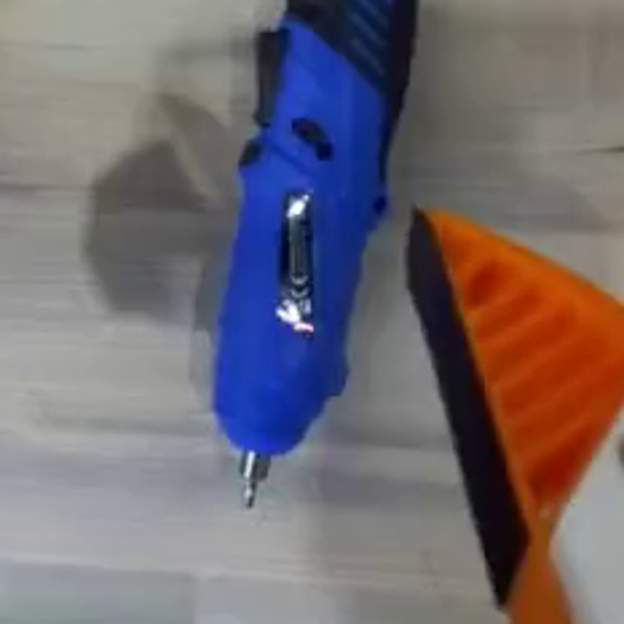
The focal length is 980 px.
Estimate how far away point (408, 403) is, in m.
0.382
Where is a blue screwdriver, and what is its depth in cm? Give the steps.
Location: (338, 44)
Endpoints: (242, 183), (385, 205)
Size in the image = √((385 - 242)² + (205 - 183)²) = 145 px
True size ≈ 5.1 cm
Depth = focal length × true size / size in the image = 980 × 5.1 / 145 = 34.5 cm
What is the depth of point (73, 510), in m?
0.393
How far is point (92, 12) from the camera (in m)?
0.376
